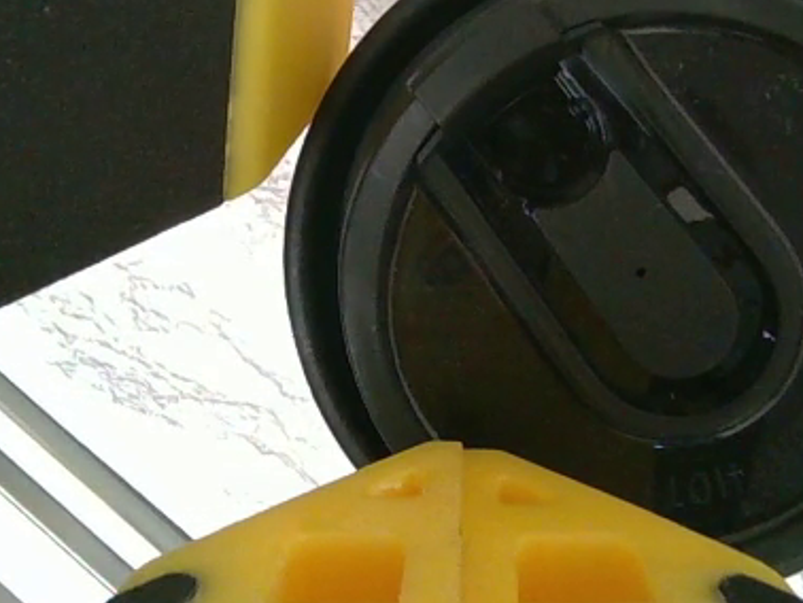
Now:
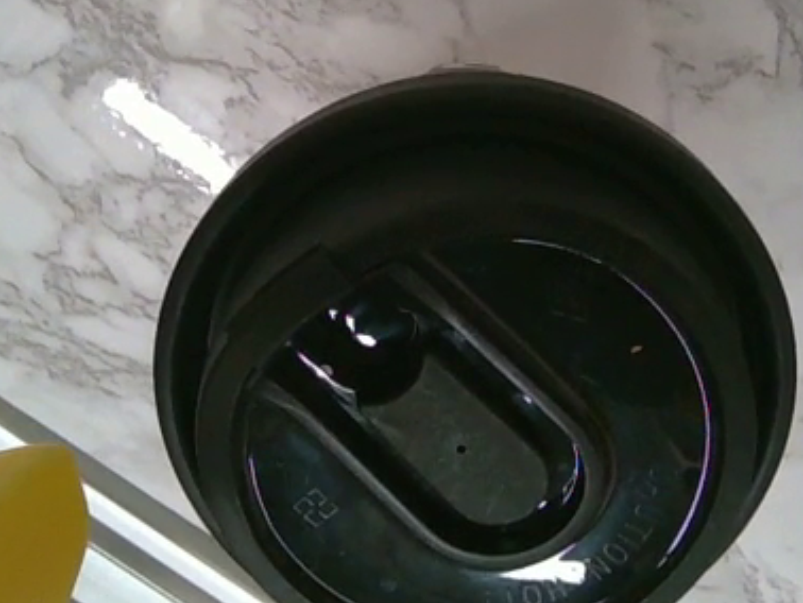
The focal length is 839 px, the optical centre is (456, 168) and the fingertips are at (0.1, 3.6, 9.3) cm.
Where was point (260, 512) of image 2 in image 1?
[396, 351]
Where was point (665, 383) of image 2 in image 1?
out of view
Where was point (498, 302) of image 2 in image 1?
[691, 105]
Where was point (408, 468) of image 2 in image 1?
[577, 292]
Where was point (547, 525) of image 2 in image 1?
[731, 384]
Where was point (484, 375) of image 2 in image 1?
[673, 186]
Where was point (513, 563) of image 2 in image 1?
[687, 430]
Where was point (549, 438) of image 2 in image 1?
[740, 272]
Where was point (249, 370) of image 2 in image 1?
[430, 128]
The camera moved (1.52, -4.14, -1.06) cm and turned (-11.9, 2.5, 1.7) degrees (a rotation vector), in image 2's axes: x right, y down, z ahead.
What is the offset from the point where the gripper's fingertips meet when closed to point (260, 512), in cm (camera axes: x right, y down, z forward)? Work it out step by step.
Same point in image 1: (396, 351)
Lens distortion: small
Without the rotation = (396, 351) rotated by (11.9, -2.5, -1.7) degrees = (364, 176)
Parallax in y = 176 - 512 = -336 px
Pixels from centre = 176 - 168 = 8 px
Depth = (focal length * move down - pixels from centre * move ahead) / parallax = (839 * (-4.14) - 8 * (-1.06)) / (-336) = (-3473.46 - (-8.48)) / (-336) = -3464.98 / (-336) = 10.3 cm
Right of the camera = (x - centre x) * depth / focal length = (260 - 456) * 10.3 / 839 = -2.4 cm
Down from the camera = (y - centre y) * depth / focal length = (512 - 168) * 10.3 / 839 = 4.2 cm
Offset = (right, down, depth) - fingertips = (-2.4, 4.2, 10.3) - (0.1, 3.6, 9.3) = (-2.5, 0.6, 1.0) cm
Between the fingers? maybe
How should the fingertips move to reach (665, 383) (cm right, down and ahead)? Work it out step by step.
Same point in image 1: out of view, so can't triangulate
Depth ≈ 10.1 cm
Right of the camera = (x - centre x) * depth / focal length = (665 - 456) * 10.1 / 839 = 2.5 cm
Down from the camera = (y - centre y) * depth / focal length = (383 - 168) * 10.1 / 839 = 2.6 cm
Offset = (right, down, depth) - fingertips = (2.5, 2.6, 10.1) - (0.1, 3.6, 9.3) = (2.4, -1.0, 0.8) cm
Between the fingers? maybe
